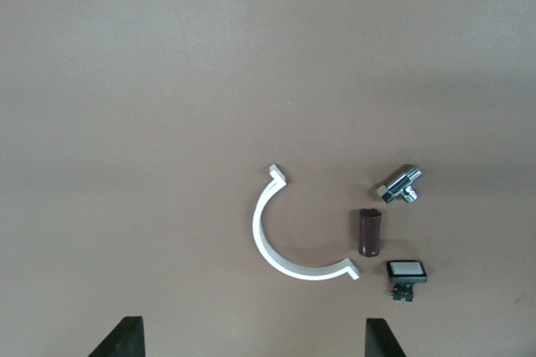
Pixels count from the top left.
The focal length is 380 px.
what sideways move puts the gripper in line with the white curved clip seen at (298, 271)?
3.8 cm to the right, more or less.
How much approach distance remains between the fingertips and the white curved clip seen at (298, 271)?
The white curved clip seen at (298, 271) is 37.5 cm ahead.
